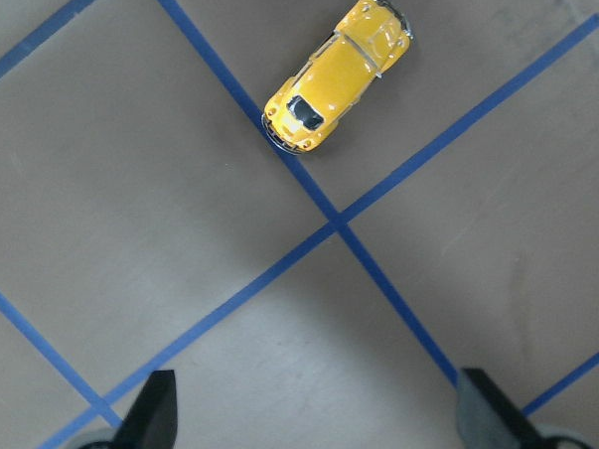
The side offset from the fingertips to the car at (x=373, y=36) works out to 0.046 metres right.
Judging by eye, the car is 0.301 metres from the camera.
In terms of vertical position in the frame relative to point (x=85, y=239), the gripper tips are further down.
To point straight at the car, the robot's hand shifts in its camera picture up.
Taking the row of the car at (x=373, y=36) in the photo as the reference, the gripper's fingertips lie below it.
